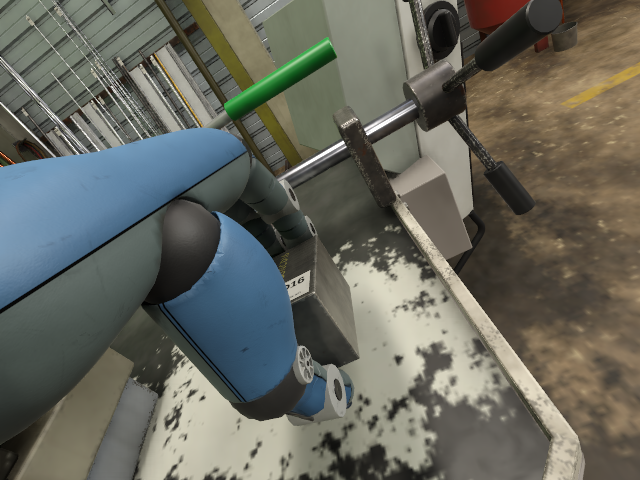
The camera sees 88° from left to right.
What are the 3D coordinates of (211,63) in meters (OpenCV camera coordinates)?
(-0.720, -1.172, 2.212)

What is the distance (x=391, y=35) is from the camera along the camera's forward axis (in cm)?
60.5

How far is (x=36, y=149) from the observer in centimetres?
224.5

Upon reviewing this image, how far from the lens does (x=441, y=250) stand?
759mm

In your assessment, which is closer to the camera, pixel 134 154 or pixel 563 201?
pixel 134 154

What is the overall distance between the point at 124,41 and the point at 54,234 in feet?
8.678

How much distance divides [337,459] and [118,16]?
2.641m

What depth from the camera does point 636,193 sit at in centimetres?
95.8

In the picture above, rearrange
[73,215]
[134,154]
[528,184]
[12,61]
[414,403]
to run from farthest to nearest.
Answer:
[12,61]
[528,184]
[414,403]
[134,154]
[73,215]

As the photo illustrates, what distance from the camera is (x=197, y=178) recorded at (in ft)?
0.421

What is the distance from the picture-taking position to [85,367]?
0.269 ft

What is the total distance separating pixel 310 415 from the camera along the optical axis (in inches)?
7.16

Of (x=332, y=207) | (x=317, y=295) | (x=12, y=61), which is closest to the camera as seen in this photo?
(x=317, y=295)

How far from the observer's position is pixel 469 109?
1.791 metres

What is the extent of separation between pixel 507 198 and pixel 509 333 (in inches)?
24.75

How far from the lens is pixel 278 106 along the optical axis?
2.074 m

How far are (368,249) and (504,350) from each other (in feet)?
0.651

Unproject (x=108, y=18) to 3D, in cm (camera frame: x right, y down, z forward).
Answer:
(-128.2, -134.2, 202.0)

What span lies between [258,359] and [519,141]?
1.589 m

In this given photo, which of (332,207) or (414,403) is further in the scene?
(332,207)

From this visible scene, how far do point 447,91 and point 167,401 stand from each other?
1.500ft

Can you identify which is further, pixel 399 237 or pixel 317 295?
pixel 399 237

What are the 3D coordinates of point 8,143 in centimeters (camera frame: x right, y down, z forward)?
(-204.8, -63.4, 219.1)
